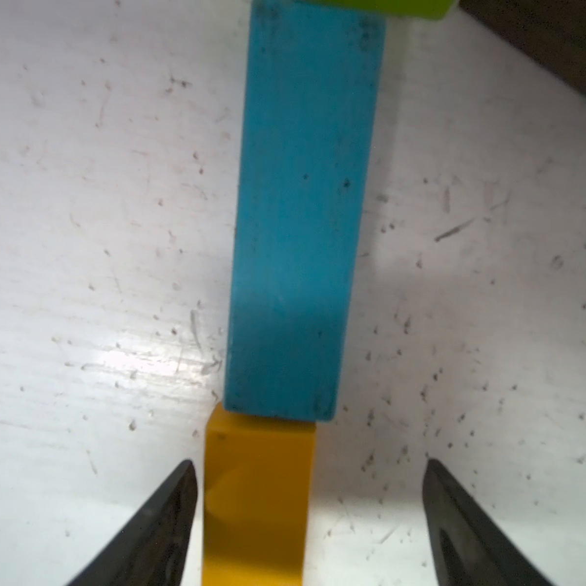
Tell me the sideways distance I'd have to cover to line up with the yellow bar. Measure in cm. Return JSON. Positive means right. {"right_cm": -1.5}
Give me the depth of the yellow bar. Measure in cm. Return JSON. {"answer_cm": 8.8}
